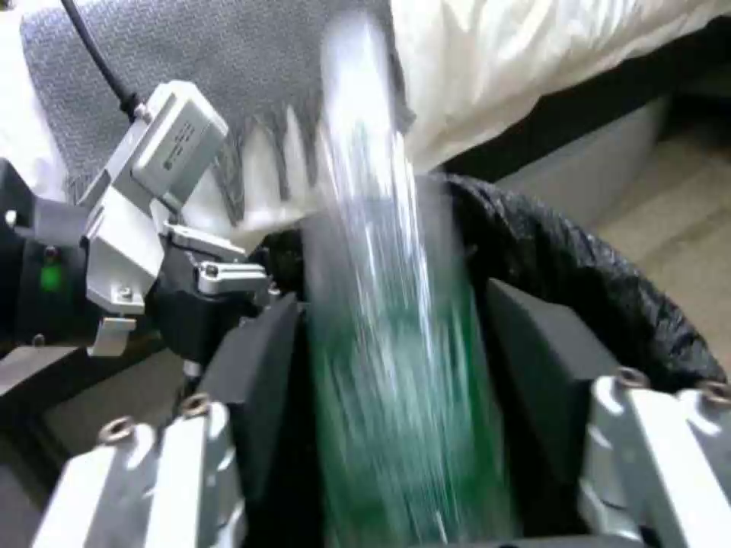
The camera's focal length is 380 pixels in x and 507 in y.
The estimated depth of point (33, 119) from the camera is 40.5 centimeters.
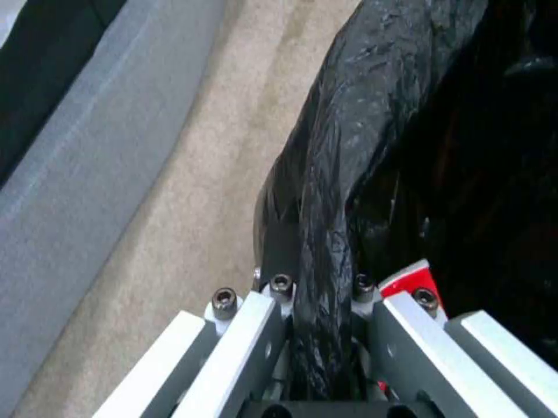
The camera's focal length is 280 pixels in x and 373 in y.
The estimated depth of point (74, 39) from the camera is 33.8 centimeters.
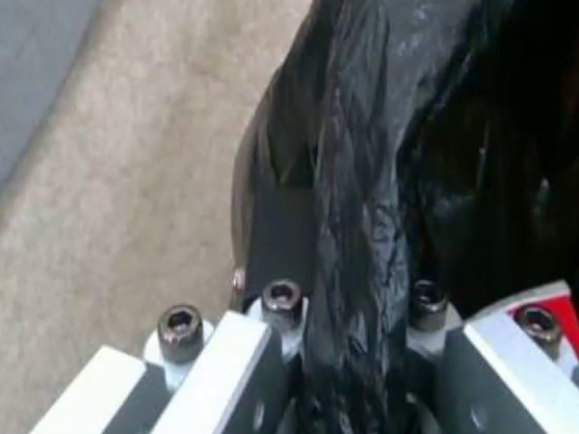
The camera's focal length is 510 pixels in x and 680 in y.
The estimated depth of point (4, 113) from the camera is 46.4 centimeters.
